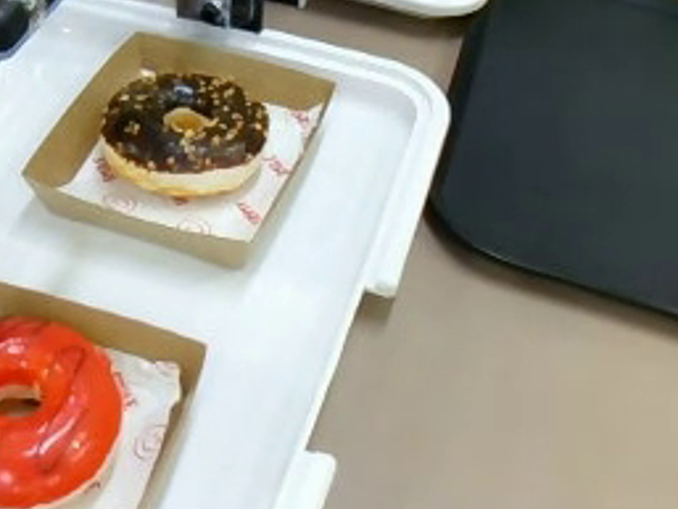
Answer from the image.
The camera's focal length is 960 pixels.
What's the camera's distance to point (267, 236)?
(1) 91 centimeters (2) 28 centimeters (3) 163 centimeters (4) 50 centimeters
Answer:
4
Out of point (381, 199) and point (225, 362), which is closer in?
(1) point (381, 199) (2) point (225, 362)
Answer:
2
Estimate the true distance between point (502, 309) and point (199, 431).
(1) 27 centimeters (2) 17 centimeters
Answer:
2
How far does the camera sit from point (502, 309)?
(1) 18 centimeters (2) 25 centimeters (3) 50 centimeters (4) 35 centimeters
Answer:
3
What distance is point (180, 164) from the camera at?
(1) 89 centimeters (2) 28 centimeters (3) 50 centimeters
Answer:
3
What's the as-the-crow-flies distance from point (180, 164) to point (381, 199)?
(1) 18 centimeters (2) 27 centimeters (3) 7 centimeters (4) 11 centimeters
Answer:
4
